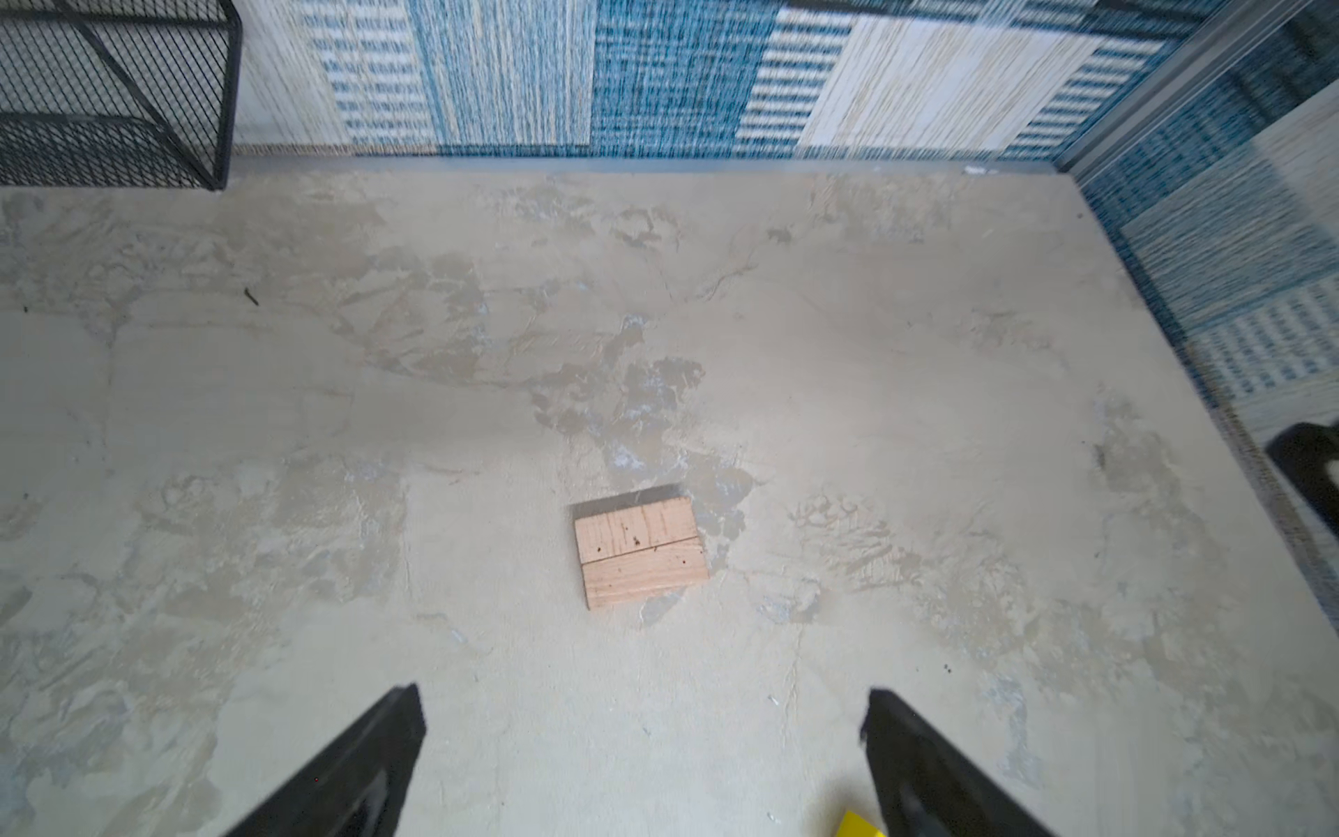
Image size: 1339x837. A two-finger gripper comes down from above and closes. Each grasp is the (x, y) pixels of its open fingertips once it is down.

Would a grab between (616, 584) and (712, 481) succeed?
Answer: No

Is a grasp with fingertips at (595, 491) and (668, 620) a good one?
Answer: Yes

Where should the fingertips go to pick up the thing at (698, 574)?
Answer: [[628, 493], [652, 615]]

